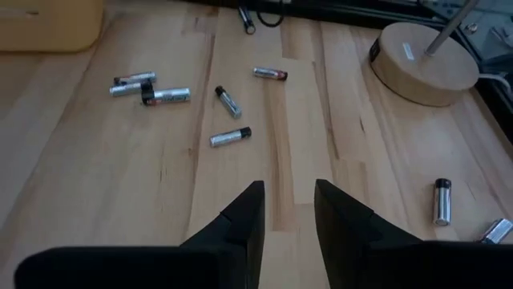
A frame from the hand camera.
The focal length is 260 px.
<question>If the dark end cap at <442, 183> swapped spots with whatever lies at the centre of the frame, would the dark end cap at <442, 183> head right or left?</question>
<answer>Left.</answer>
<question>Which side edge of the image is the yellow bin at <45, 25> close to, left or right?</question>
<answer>Left.</answer>
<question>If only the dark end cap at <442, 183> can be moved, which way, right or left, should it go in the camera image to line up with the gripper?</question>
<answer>Left.</answer>
